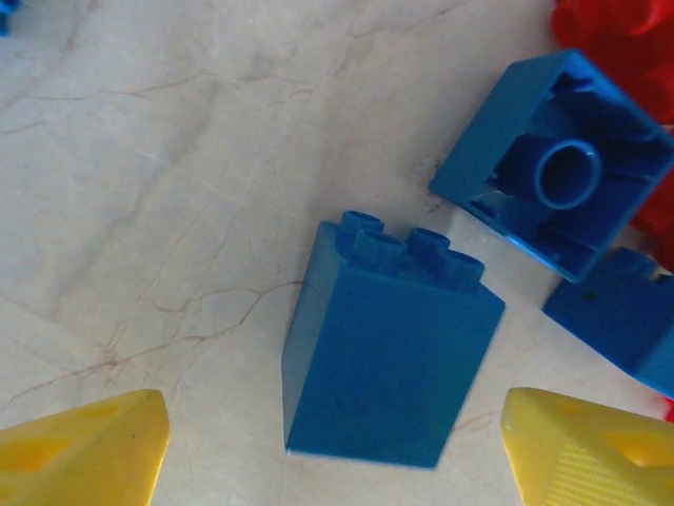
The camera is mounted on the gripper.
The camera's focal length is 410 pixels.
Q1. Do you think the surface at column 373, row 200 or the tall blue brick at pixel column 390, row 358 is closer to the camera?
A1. Closer: the tall blue brick at pixel column 390, row 358

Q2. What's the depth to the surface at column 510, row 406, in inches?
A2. Estimated at 3.5 inches.

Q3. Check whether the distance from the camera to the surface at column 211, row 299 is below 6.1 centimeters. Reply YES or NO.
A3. NO

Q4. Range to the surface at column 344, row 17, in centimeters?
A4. It's 8.3 centimeters away.

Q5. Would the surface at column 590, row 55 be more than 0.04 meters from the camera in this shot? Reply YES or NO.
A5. YES

